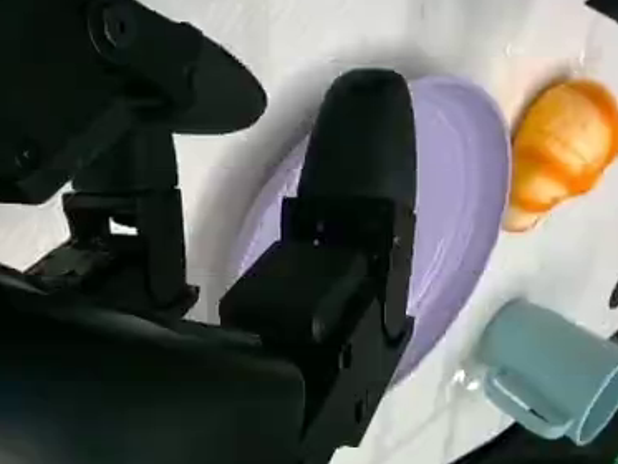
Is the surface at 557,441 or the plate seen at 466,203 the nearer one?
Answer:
The nearer one is the plate seen at 466,203.
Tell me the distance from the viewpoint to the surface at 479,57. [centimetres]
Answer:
Looks like 34.3 centimetres.
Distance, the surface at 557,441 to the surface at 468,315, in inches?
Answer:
That's roughly 26.8 inches.
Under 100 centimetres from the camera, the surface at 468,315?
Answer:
yes
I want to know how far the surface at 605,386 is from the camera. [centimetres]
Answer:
The camera is 48.4 centimetres from the surface at 605,386.
